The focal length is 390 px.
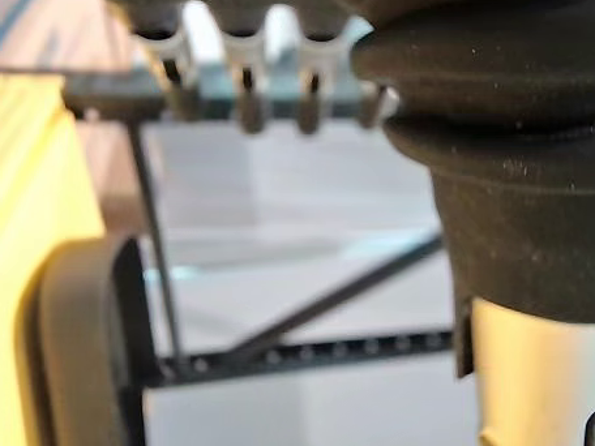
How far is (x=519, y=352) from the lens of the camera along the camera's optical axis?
2.65 inches

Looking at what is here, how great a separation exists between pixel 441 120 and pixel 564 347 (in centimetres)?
3.8

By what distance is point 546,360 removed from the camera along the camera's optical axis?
0.065 metres

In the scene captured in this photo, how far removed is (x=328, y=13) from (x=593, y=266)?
0.223 ft

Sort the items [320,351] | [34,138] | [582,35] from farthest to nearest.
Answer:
[320,351] → [34,138] → [582,35]

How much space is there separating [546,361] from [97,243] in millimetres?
253

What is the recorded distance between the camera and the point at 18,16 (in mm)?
489

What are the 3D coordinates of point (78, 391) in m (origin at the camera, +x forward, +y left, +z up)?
(0.207, 0.117, -0.090)

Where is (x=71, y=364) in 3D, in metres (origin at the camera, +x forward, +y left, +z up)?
(0.204, 0.120, -0.075)

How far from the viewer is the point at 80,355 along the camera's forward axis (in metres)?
0.205

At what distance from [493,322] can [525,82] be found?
41mm

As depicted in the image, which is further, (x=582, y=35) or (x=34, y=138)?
(x=34, y=138)

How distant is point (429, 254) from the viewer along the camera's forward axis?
1.738 ft

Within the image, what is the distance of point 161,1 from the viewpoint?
0.080 metres

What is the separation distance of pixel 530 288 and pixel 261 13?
0.241ft

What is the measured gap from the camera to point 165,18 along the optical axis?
91 mm

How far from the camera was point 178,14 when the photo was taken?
0.091 meters

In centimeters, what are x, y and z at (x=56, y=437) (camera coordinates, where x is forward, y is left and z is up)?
(20.8, 13.0, -11.6)

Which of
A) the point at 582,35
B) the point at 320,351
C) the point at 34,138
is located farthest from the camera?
the point at 320,351

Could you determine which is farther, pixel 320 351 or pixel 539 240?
pixel 320 351

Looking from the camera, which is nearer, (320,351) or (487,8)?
(487,8)

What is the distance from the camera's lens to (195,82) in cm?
13.8

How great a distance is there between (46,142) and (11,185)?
61 millimetres
